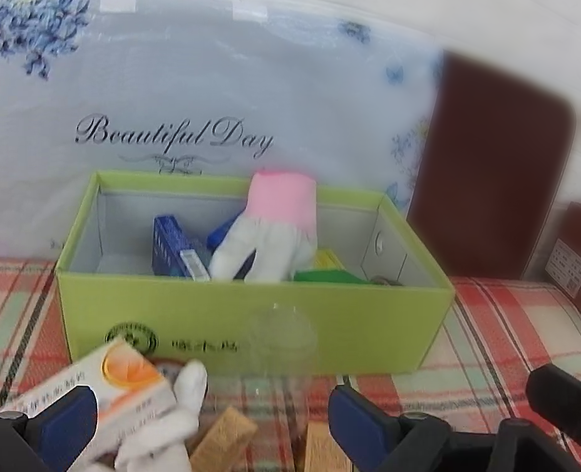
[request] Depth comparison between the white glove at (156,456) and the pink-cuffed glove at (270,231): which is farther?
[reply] the pink-cuffed glove
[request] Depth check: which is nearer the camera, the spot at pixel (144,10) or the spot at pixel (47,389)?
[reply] the spot at pixel (47,389)
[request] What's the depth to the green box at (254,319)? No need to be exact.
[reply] 30 cm
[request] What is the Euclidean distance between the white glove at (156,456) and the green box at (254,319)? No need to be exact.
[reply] 11 cm
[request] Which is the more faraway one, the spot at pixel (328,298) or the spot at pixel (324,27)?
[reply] the spot at pixel (324,27)
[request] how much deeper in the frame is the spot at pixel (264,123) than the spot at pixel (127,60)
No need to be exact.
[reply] 6 cm
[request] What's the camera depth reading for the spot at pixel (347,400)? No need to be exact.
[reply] 13 cm
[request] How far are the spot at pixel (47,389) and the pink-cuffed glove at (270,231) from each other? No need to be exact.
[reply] 21 cm
